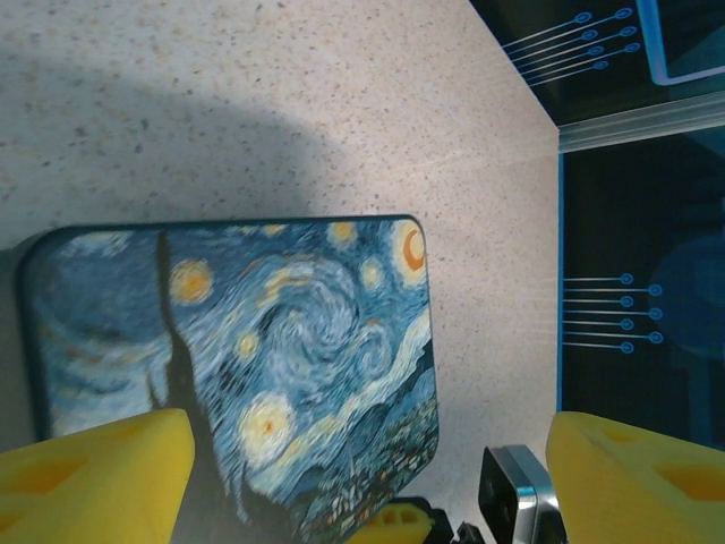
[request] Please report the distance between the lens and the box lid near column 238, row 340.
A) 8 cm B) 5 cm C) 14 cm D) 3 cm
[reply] C
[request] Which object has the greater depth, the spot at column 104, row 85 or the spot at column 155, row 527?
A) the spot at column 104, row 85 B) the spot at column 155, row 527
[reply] A
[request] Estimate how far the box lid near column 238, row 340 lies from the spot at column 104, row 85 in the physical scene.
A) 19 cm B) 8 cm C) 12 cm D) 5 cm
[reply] C
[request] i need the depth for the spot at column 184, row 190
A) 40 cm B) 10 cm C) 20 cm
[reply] C
